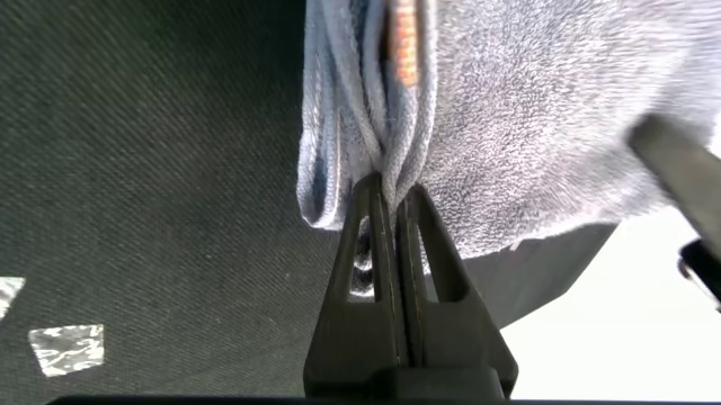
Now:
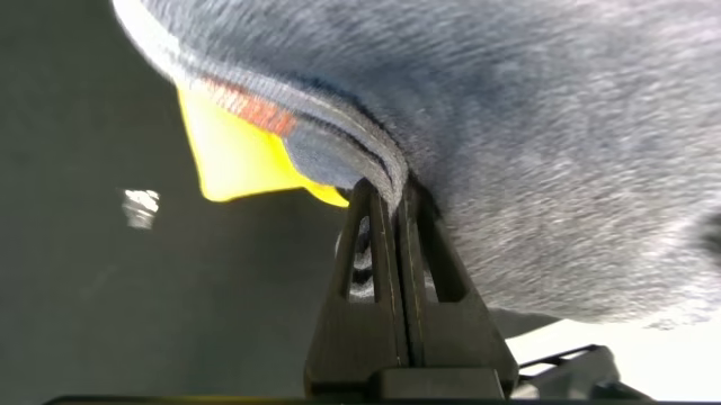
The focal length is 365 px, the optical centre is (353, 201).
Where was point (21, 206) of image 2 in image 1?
out of view
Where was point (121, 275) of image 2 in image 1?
out of view
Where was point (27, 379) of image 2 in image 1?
out of view
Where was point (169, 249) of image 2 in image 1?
out of view
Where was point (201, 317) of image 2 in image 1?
out of view
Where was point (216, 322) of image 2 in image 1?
out of view
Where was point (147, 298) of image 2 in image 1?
out of view
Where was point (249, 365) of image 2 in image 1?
out of view
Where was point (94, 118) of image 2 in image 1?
out of view
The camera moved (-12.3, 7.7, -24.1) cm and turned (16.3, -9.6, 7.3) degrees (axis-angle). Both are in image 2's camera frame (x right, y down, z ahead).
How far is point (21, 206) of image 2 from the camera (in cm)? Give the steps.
Same point in image 1: out of view, so can't triangulate
Depth by eye ≈ 22.0 cm
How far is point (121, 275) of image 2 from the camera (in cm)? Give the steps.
Same point in image 1: out of view, so can't triangulate
Depth by eye ≈ 25.5 cm
